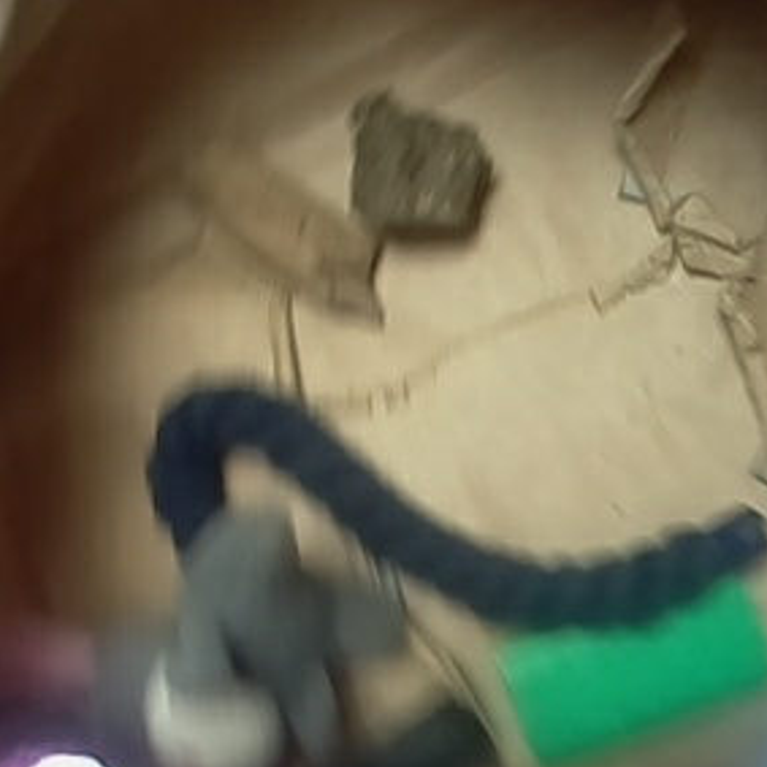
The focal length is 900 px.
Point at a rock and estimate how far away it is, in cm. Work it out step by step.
Location: (424, 169)
Edge pixels: (350, 169), (491, 169)
Apparent span = 491 - 350 = 141 px
True span: about 3.6 cm
Distance from the camera = focal length * true span / apparent span = 900 * 3.6 / 141 = 23.0 cm
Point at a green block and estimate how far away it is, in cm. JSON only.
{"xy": [638, 678], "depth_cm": 20.6}
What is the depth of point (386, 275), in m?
0.241
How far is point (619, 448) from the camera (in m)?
0.227
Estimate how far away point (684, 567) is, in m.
0.205
